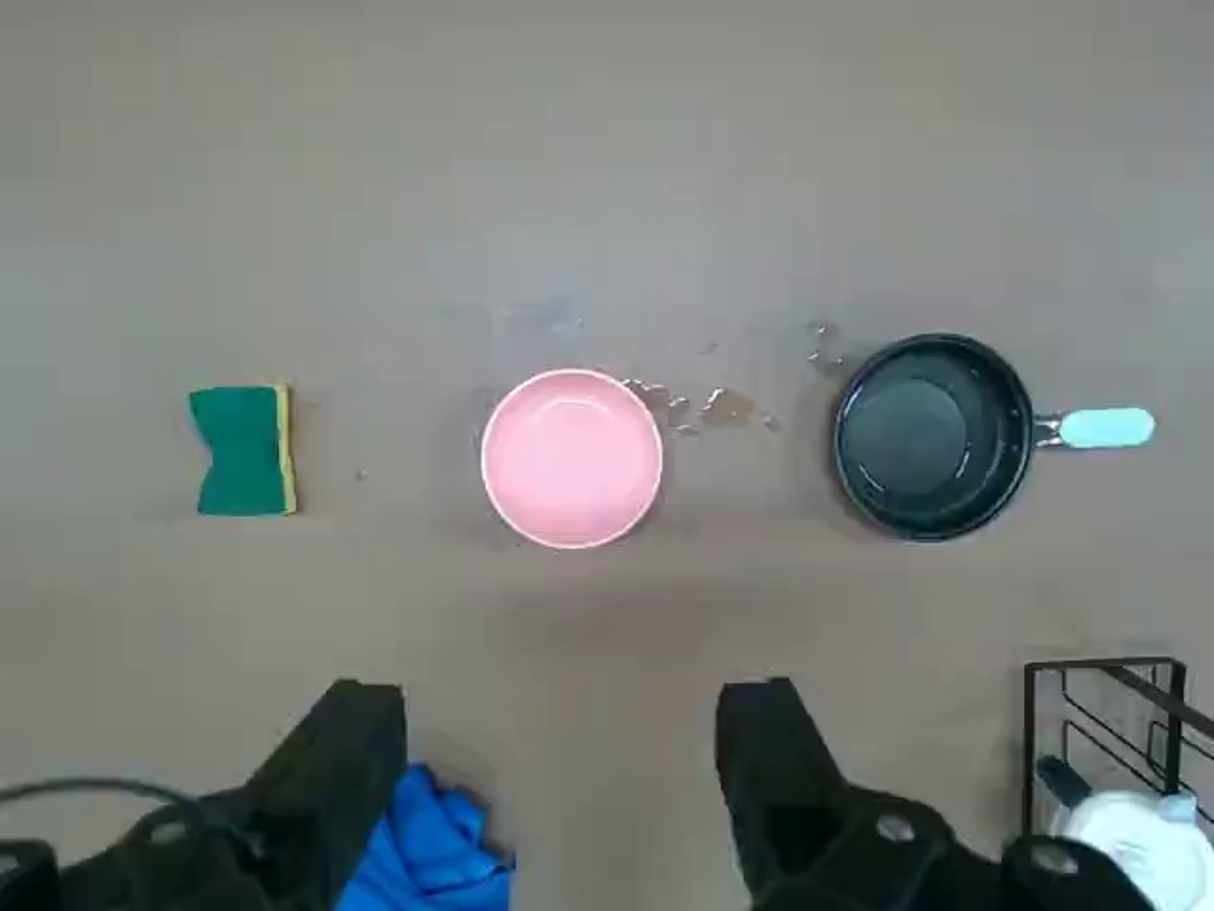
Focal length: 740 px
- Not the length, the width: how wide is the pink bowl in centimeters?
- 13.7 centimetres
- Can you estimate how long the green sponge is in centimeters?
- 10.3 centimetres
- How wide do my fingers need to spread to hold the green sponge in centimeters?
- 6.4 centimetres
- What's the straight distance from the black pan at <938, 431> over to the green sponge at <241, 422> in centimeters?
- 56.6 centimetres
